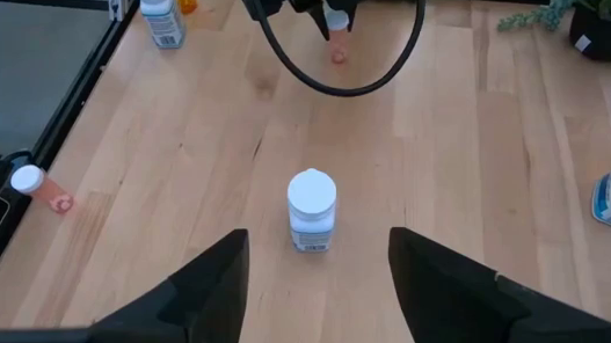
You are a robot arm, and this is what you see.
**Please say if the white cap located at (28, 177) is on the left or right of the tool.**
Confirmed: left.

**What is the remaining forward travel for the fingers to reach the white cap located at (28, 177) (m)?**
0.232m along the approach axis.

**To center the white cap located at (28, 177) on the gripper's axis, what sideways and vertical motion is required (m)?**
It's 0.256m left and 0.062m down.

